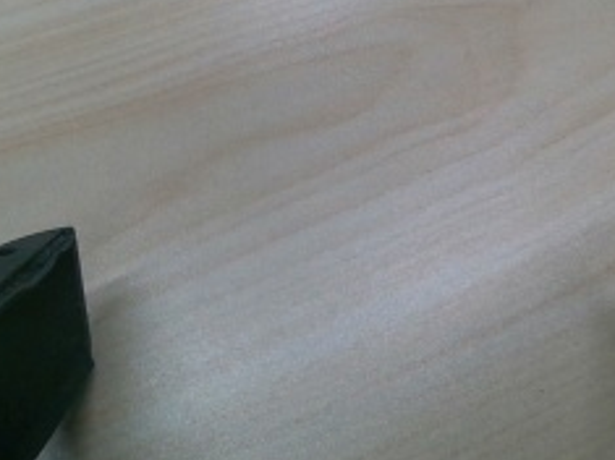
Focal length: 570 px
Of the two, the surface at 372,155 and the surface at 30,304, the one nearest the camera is the surface at 30,304.
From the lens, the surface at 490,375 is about 3.9 inches away.
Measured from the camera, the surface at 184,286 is 4.1 inches away.
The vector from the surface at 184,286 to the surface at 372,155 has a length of 1.8 inches.
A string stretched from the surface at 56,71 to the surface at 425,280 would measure 3.6 inches.
